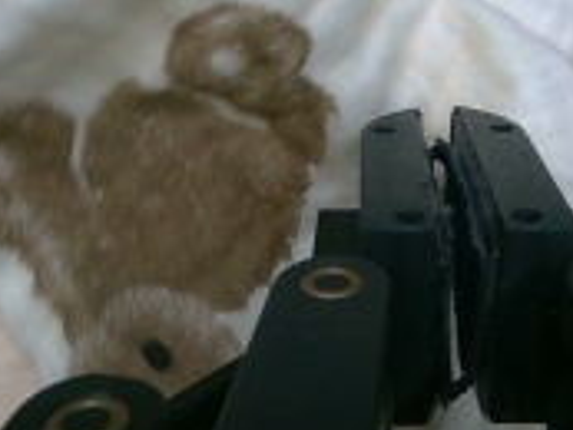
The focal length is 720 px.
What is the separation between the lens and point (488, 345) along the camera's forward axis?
0.081 m

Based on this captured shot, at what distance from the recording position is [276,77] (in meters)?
0.113

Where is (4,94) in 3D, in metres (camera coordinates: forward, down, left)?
(0.110, -0.018, 0.040)

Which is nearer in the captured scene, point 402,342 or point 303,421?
point 303,421

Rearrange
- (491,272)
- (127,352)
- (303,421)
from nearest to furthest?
(303,421)
(491,272)
(127,352)

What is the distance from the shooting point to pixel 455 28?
0.382 feet

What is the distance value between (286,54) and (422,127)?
2.6 centimetres

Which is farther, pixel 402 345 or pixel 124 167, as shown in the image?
pixel 124 167

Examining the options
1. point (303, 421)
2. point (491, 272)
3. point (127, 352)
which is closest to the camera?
point (303, 421)

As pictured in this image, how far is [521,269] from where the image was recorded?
7.8cm

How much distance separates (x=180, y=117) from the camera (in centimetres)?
11.2

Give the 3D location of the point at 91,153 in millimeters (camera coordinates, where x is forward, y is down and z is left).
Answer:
(110, -9, 28)

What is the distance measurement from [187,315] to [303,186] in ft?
0.082

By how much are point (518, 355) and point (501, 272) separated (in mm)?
10

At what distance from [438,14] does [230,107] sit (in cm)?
3.8

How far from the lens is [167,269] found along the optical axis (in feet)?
0.345

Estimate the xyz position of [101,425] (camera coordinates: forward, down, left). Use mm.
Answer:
(66, 18, 16)

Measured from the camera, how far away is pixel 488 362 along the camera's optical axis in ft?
0.266

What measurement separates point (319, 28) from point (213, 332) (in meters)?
0.051

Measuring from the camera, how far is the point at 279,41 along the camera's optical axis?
0.376 ft

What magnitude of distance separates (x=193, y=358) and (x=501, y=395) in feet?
0.140

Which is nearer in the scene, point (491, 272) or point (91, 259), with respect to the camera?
point (491, 272)

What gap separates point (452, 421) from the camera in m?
0.093
